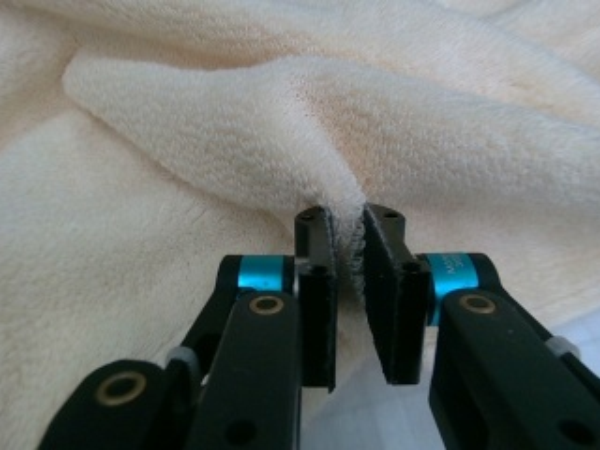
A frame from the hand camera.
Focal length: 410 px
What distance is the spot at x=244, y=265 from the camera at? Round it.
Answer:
approx. 9 cm
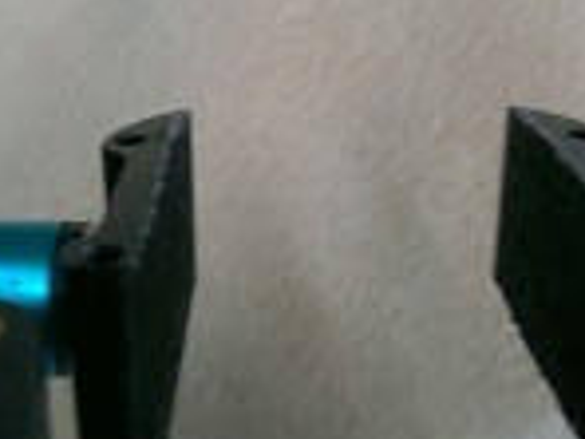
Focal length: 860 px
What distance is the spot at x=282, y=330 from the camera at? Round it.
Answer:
approx. 14 cm
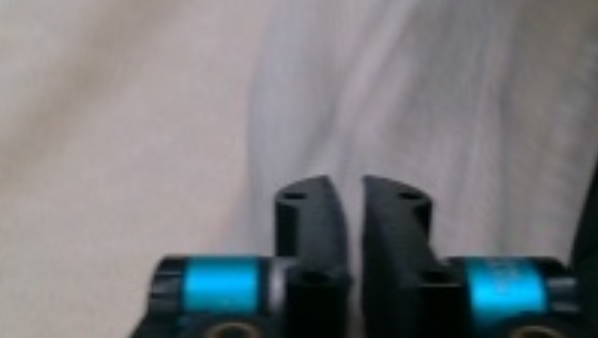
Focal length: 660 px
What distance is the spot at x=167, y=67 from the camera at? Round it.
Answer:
approx. 32 cm
